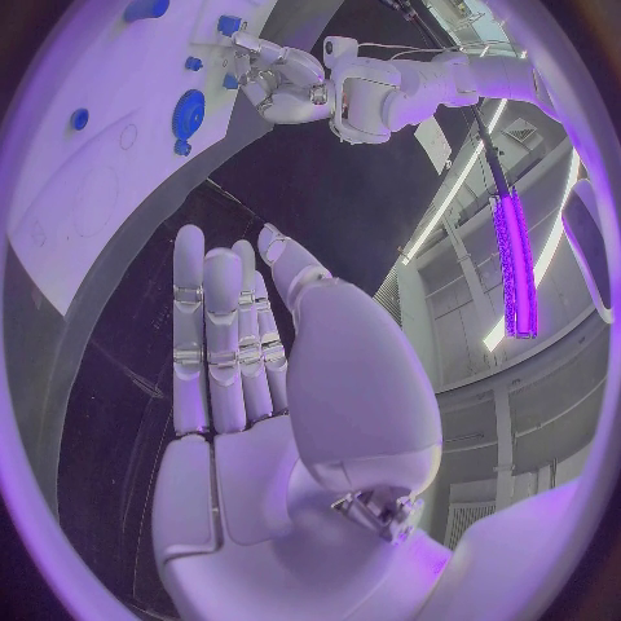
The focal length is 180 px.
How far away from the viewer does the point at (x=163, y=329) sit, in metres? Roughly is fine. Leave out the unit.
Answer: 0.6
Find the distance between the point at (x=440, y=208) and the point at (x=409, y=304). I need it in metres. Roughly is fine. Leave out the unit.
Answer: 1.1
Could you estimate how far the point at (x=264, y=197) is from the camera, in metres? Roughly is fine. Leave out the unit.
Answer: 0.9
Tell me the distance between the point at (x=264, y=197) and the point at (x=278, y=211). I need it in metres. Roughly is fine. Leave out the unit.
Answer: 0.1
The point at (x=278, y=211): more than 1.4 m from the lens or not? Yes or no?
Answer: no
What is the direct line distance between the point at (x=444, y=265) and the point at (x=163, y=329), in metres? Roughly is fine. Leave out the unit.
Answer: 3.4
